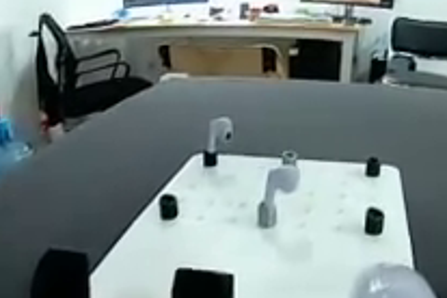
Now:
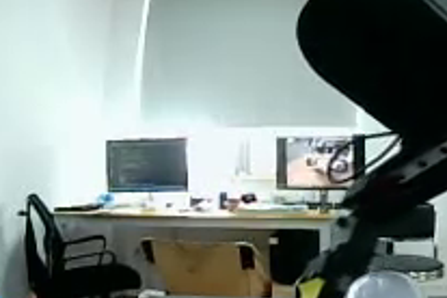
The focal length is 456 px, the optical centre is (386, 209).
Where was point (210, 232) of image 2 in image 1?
[230, 38]
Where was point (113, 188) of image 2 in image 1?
[129, 3]
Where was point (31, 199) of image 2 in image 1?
[43, 19]
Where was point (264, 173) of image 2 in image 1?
out of view
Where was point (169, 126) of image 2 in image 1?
out of view
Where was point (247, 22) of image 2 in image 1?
out of view
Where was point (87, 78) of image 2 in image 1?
out of view
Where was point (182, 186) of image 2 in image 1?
out of view
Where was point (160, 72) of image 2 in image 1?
out of view
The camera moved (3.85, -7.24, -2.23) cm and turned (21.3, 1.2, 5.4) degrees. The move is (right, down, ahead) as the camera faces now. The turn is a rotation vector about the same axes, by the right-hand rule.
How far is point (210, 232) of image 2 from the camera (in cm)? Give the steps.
Match in image 1: (230, 38)
Lens distortion: too large to triangulate
Depth by eye ≈ 223.8 cm
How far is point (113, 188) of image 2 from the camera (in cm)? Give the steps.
Match in image 1: (129, 3)
Lens distortion: too large to triangulate
Depth by eye ≈ 255.8 cm
